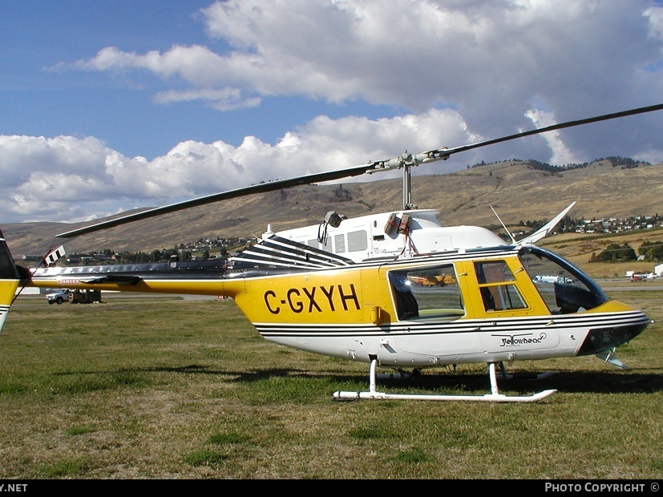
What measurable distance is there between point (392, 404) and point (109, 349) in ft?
33.4

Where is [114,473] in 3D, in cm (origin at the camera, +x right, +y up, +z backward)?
(-217, -225, -601)

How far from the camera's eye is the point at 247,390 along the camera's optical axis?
999cm

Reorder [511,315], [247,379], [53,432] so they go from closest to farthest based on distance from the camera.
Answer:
[53,432], [511,315], [247,379]

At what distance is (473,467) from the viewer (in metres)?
5.83

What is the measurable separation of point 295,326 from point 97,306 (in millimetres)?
38310

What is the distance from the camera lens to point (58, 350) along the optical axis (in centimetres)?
1610

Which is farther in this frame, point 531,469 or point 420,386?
point 420,386

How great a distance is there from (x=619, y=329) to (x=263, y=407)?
17.6ft

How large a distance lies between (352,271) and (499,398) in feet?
9.99

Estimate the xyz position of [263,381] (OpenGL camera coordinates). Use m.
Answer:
(-1.22, -2.39, -10.73)

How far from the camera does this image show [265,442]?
688 centimetres

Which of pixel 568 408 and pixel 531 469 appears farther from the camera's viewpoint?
pixel 568 408

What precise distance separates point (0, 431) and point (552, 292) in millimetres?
7850

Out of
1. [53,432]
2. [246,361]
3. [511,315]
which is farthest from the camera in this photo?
[246,361]

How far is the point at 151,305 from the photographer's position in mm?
45319

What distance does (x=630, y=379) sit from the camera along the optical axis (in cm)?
998

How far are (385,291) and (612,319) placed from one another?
3389 millimetres

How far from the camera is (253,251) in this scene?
36.3ft

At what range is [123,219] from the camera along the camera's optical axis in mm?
9649

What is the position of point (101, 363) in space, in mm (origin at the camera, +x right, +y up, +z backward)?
(-5040, -2522, -13149)

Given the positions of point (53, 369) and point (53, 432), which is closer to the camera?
point (53, 432)

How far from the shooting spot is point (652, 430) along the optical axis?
684 centimetres
